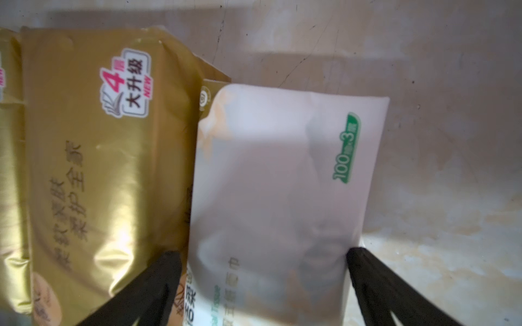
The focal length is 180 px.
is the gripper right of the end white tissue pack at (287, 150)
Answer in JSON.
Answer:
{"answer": false}
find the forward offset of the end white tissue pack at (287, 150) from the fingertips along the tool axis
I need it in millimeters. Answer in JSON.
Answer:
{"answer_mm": 15}
